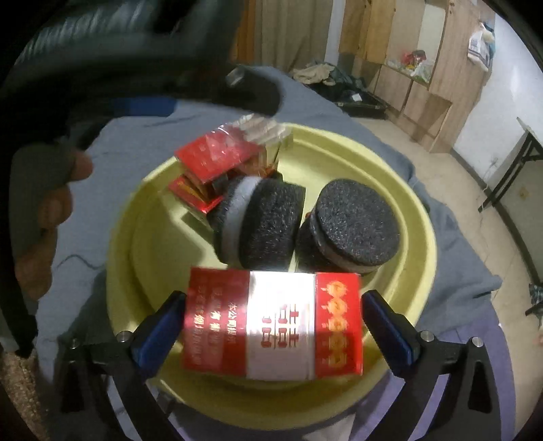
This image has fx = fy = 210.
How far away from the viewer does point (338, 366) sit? ~10.0 centimeters
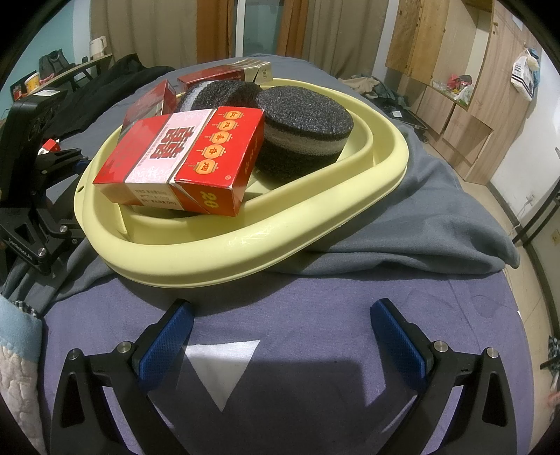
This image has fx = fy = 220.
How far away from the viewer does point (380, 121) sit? ~14.9 centimeters
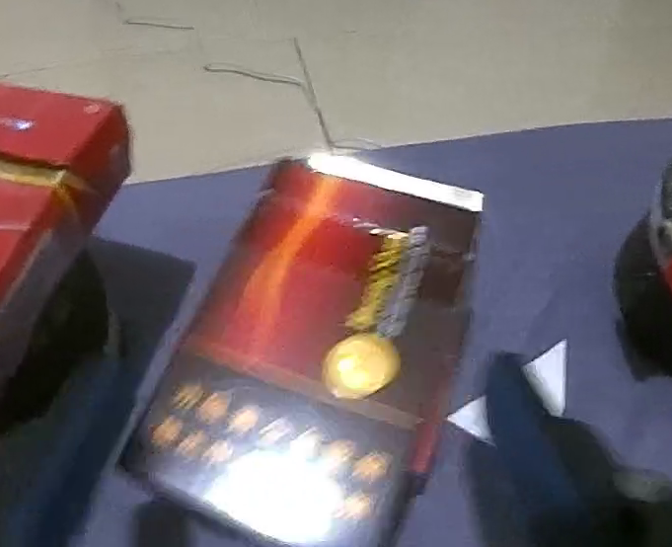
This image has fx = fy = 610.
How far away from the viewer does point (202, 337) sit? ~14.5 centimeters
